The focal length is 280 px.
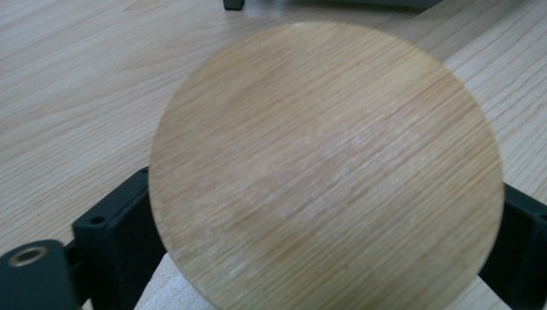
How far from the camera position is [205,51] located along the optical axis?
6.69 inches

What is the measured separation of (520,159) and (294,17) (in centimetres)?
14.3

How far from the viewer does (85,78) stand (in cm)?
16.6

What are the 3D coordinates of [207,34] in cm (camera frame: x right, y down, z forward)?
(-4.2, -7.6, 17.5)

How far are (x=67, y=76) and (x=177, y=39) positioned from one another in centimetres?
6.9

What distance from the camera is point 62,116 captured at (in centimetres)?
15.6

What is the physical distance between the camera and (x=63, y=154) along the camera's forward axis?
146 millimetres

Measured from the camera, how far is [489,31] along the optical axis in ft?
0.530

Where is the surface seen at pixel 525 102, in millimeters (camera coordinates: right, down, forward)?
(128, -27, 141)

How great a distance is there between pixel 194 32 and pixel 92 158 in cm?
9.6

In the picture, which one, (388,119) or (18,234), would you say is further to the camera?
(18,234)

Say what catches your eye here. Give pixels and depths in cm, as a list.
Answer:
- round wooden lid (323, 168): 4.9 cm

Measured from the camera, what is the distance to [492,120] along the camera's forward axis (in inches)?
5.40

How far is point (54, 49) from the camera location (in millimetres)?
177

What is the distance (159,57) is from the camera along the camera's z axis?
17.0 cm

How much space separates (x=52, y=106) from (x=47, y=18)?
78 mm

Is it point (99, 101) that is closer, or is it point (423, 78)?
point (423, 78)

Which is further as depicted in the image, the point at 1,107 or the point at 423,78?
the point at 1,107
